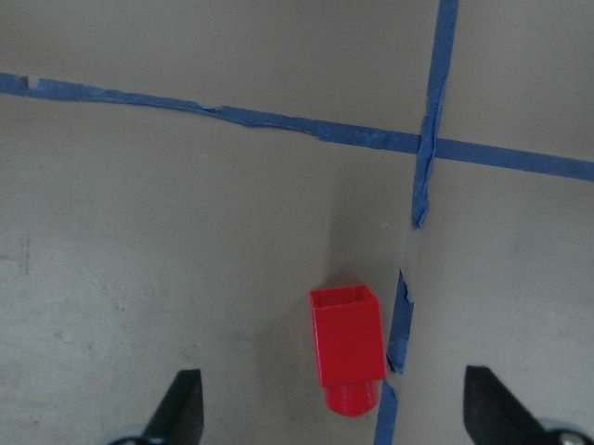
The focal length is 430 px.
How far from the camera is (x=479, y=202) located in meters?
0.23

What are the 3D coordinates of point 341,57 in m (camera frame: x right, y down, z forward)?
(0.021, -0.083, 0.216)

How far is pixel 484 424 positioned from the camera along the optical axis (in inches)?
5.07

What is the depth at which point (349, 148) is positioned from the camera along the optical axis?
22.0 cm

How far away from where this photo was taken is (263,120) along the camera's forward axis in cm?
21.6

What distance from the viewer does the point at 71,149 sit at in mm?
213

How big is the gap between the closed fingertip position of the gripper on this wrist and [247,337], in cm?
7.5

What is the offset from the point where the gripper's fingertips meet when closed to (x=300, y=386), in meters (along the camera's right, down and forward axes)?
(-0.011, 0.029, 0.067)

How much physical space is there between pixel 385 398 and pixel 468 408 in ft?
0.31

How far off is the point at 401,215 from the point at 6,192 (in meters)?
0.20

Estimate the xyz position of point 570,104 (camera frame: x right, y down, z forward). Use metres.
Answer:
(0.141, -0.062, 0.223)

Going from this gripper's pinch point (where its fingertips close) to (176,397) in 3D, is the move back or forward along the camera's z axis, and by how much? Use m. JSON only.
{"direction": "back", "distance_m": 0.035}

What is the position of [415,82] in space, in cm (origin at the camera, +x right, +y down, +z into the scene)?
(5.9, -7.1, 21.9)

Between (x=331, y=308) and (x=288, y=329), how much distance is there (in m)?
0.04

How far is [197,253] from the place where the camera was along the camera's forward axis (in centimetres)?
22.0

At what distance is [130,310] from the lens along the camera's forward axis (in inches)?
8.67

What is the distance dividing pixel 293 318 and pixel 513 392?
127mm

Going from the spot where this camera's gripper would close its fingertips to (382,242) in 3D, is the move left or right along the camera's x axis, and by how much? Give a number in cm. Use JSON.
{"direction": "right", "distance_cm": 3.2}

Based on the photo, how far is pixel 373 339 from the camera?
0.19 meters

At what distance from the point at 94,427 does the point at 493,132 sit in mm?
258

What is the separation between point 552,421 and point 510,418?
0.16m

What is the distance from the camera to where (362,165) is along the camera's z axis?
0.22m
